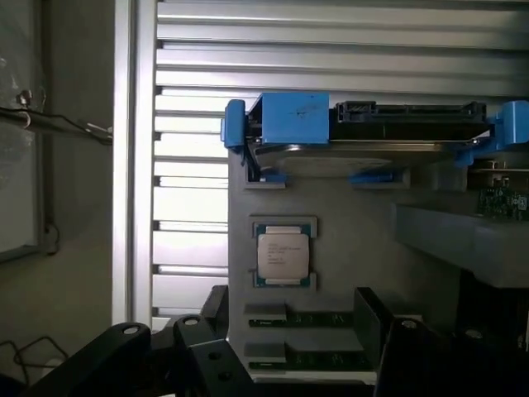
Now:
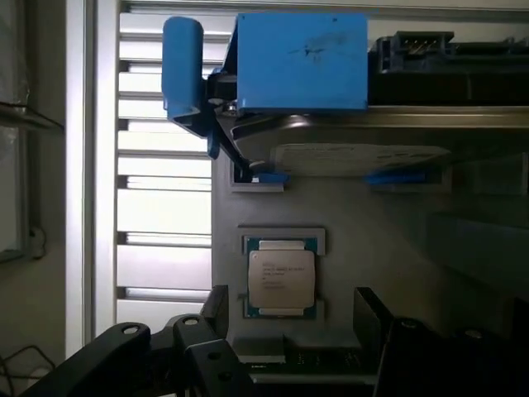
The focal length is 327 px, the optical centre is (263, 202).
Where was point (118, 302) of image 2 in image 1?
[154, 276]
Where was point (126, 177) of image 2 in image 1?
[160, 177]
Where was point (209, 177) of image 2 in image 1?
[226, 177]
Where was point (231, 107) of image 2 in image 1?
[257, 140]
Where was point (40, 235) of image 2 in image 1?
[54, 232]
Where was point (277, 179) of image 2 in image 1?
[279, 179]
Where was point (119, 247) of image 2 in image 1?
[154, 233]
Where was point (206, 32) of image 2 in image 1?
[223, 63]
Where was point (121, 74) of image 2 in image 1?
[157, 97]
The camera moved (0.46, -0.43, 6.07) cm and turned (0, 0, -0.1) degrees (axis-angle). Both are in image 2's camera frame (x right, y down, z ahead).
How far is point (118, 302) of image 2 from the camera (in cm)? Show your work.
In image 1: (154, 276)
Lens distortion: small
Corrected for the turn = (154, 276) rotated by (0, 0, 0.1) degrees = (154, 276)
Parallax in x = 154 - 118 = 36 px
Pixels from centre = 154 - 263 = -109 px
Depth = (focal length * move right - pixels from centre * move ahead) / parallax = (327 * 0.46 - (-109) * 6.07) / 36 = (150.42 - (-661.63)) / 36 = 812.05 / 36 = 22.6 cm
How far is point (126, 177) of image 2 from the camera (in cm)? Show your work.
In image 1: (160, 177)
Lens distortion: small
Corrected for the turn = (160, 177) rotated by (0, 0, 0.1) degrees = (160, 177)
Parallax in x = 160 - 126 = 34 px
Pixels from centre = 160 - 263 = -103 px
Depth = (focal length * move right - pixels from centre * move ahead) / parallax = (327 * 0.46 - (-103) * 6.07) / 34 = (150.42 - (-625.21)) / 34 = 775.63 / 34 = 22.8 cm
